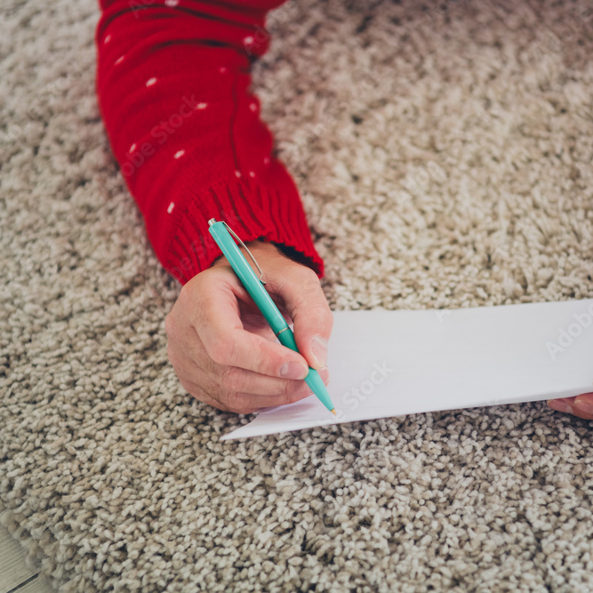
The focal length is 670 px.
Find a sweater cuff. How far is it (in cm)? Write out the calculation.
Position in the image: (243, 220)
Endpoints: (157, 252), (303, 214)
Size in the image = sqrt((303 - 157)**2 + (252 - 214)**2) = 151 px
Actual size ~ 9.5 cm
Depth = focal length * actual size / size in the image = 670 * 9.5 / 151 = 42.2 cm
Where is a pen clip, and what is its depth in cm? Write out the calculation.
Position in the image: (247, 250)
Endpoints: (213, 219), (266, 284)
Size in the image = sqrt((266 - 213)**2 + (284 - 219)**2) = 84 px
Actual size ~ 4.9 cm
Depth = focal length * actual size / size in the image = 670 * 4.9 / 84 = 39.1 cm
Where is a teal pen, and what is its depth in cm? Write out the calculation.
Position in the image: (263, 299)
Endpoints: (212, 219), (334, 412)
Size in the image = sqrt((334 - 212)**2 + (412 - 219)**2) = 228 px
Actual size ~ 12.7 cm
Depth = focal length * actual size / size in the image = 670 * 12.7 / 228 = 37.3 cm
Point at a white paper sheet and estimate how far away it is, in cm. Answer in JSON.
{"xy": [454, 361], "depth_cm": 39.6}
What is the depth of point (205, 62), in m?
0.471
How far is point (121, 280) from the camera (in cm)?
46.4
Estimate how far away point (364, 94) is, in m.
0.539
